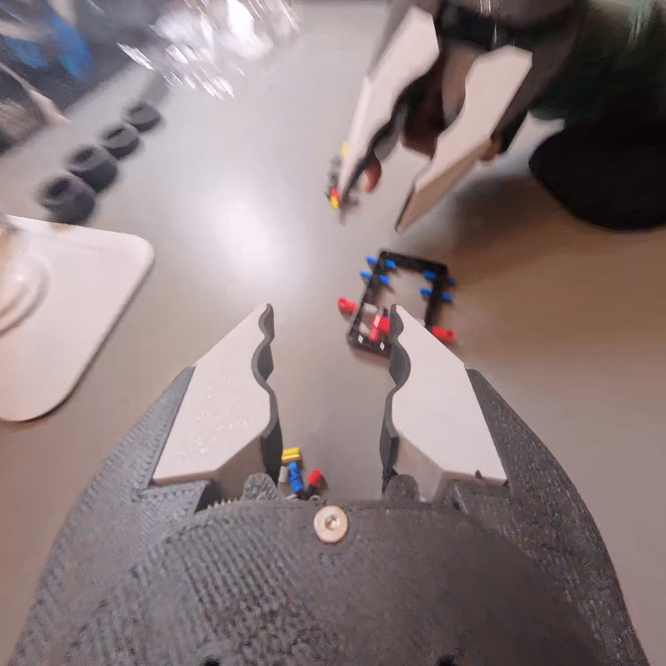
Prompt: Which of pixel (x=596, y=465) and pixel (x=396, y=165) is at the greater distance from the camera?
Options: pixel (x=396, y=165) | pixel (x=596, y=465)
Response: pixel (x=396, y=165)

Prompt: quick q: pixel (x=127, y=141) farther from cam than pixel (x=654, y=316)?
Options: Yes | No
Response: Yes

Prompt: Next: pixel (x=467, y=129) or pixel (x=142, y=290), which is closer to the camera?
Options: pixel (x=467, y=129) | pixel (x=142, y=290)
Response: pixel (x=467, y=129)

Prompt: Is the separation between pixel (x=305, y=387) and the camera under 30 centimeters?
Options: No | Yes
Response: Yes

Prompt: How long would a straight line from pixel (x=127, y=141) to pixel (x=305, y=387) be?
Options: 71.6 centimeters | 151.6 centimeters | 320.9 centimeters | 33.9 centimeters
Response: 33.9 centimeters

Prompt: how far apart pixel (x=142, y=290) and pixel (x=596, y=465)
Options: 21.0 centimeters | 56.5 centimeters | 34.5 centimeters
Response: 34.5 centimeters

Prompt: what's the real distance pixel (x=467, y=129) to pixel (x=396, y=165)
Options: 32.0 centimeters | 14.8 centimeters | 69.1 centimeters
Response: 14.8 centimeters

